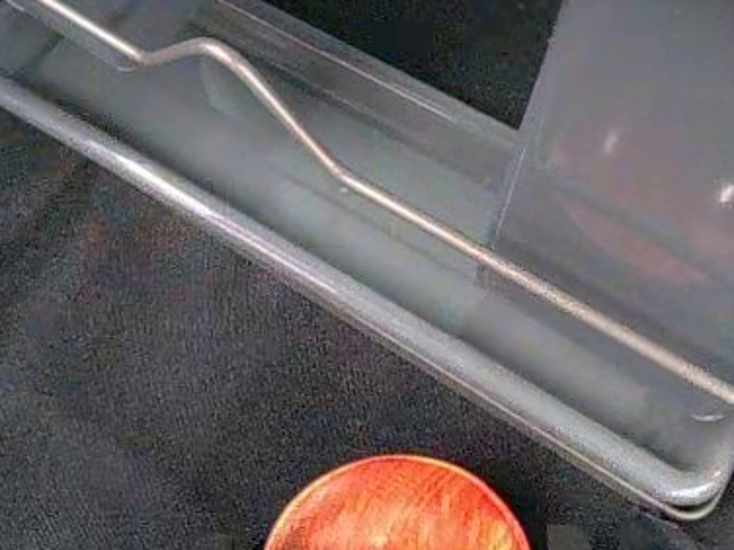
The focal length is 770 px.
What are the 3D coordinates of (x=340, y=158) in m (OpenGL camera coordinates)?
(-0.008, 0.033, -0.218)

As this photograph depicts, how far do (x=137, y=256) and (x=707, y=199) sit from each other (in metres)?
0.154

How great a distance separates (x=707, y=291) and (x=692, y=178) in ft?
0.087

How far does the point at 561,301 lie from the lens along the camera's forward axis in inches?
4.95

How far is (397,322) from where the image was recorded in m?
0.188

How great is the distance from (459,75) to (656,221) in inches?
5.33

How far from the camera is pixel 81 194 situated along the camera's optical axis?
218 millimetres

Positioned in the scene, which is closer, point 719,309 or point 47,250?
point 719,309

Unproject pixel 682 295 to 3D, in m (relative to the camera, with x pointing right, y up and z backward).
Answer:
(0.050, -0.003, -0.125)

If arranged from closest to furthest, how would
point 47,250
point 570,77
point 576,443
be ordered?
1. point 570,77
2. point 576,443
3. point 47,250

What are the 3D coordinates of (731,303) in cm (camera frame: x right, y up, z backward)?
(5.5, -0.4, -11.8)

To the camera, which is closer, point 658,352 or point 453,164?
point 658,352

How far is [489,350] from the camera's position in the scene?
195 millimetres

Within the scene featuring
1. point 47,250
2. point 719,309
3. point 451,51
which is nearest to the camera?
point 719,309

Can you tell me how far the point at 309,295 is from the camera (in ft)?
0.682

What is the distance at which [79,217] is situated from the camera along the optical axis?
216 millimetres

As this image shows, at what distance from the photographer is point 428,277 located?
0.663 feet

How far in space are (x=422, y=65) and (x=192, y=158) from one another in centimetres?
7.7

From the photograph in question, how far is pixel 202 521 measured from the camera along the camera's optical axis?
7.57 inches

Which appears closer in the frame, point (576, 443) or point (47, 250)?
point (576, 443)

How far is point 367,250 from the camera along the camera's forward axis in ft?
0.674

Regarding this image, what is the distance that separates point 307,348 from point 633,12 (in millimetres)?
137

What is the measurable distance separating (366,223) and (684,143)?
119 mm
